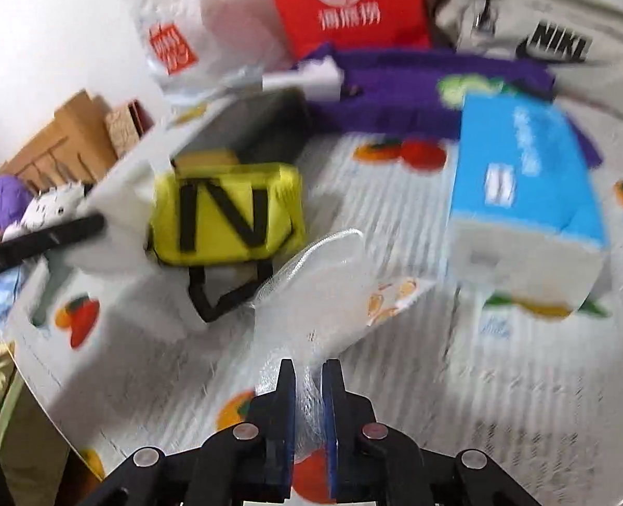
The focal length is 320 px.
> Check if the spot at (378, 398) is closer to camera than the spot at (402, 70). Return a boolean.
True
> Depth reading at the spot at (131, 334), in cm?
21.5
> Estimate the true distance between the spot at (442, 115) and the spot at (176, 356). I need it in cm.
28.7
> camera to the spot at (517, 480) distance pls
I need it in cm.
9.6
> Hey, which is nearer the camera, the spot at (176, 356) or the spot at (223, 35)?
spot at (176, 356)
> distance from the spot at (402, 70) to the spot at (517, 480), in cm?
47.8
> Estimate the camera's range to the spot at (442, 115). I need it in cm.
24.9
